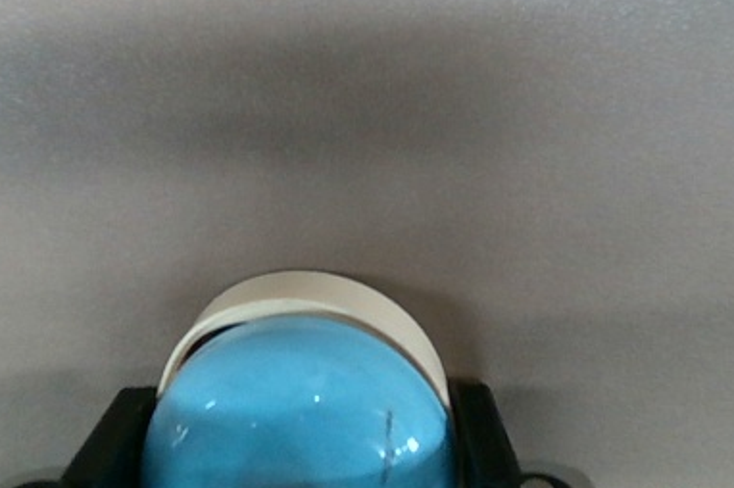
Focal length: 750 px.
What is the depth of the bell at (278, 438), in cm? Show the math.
Physical span ≈ 5.4 cm
Edge pixels: (146, 438), (454, 438)
Span in pixels = 454 - 146 = 308 px
Depth = focal length · physical span / span in pixels = 750 · 5.4 / 308 = 13.1 cm
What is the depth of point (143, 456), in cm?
13.6
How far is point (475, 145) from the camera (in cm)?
14.4
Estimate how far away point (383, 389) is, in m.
0.126
